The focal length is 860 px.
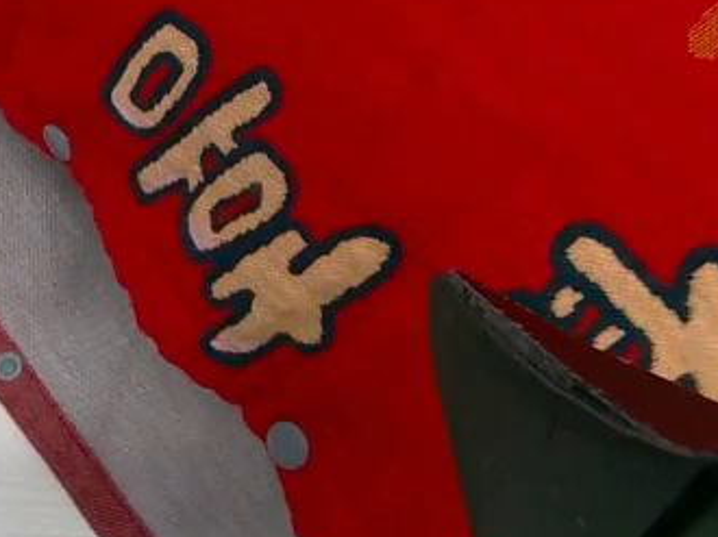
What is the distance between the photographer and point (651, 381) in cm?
10.1

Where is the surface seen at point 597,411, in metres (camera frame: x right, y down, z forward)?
(0.023, 0.014, 0.090)

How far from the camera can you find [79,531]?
12.97 inches

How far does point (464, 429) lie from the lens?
0.446 ft

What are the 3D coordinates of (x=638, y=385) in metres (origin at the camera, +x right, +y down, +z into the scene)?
(0.030, 0.012, 0.100)

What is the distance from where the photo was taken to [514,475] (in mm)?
114

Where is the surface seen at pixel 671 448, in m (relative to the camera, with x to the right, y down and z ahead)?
(0.025, 0.015, 0.077)

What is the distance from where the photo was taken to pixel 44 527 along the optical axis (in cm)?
32.5

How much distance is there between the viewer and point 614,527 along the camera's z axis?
8.5cm

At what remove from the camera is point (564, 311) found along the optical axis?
218 mm

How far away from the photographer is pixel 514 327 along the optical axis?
0.118 meters

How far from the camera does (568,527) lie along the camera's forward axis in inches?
3.81
